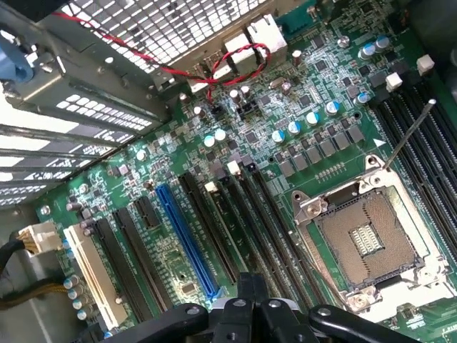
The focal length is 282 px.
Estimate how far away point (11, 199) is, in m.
0.216
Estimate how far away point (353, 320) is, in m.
0.093
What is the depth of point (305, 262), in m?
0.202
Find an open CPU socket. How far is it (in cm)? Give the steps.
Pixel: (367, 235)
Edges: (342, 185), (401, 308)
Apparent size = sqrt((401 - 342)**2 + (308 - 185)**2) = 136 px
Real size ~ 9.1 cm
Distance = focal length * real size / apparent size = 282 * 9.1 / 136 = 18.9 cm
